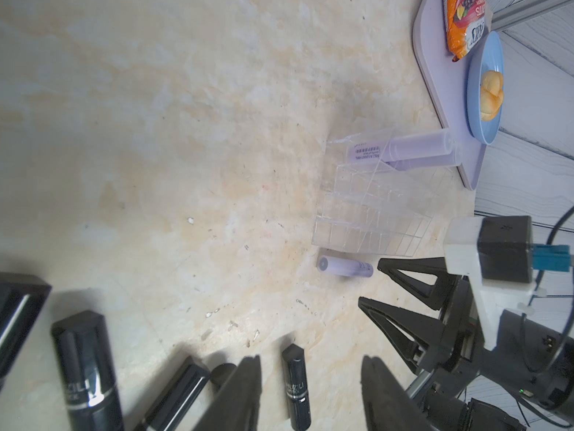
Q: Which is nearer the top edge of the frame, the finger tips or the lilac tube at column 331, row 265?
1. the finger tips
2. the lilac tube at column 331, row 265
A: 2. the lilac tube at column 331, row 265
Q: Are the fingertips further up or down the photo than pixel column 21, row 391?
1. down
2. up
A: 2. up
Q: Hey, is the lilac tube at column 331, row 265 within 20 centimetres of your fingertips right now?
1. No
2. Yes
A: 2. Yes
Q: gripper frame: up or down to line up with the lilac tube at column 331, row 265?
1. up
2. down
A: 2. down
